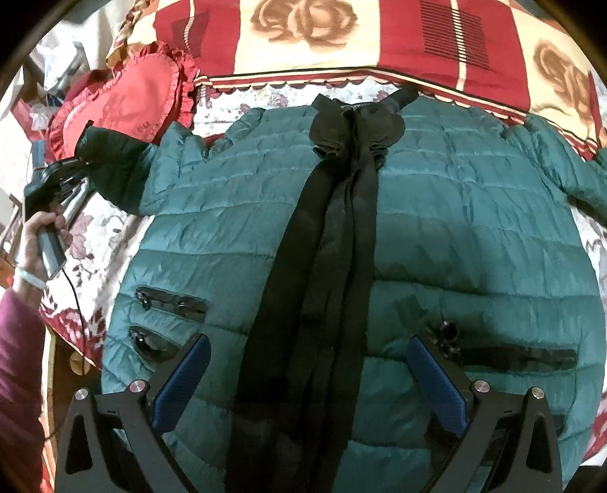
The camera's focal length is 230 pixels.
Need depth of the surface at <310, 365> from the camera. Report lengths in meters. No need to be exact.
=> 0.12 m or so.
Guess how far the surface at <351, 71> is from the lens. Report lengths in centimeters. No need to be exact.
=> That's 27 cm.
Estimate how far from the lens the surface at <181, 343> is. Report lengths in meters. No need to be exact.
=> About 0.15 m.
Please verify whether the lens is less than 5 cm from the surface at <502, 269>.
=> No.
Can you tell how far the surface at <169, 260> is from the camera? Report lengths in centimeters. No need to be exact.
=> Approximately 19 cm.
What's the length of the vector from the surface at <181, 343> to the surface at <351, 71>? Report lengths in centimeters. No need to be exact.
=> That's roughly 42 cm.
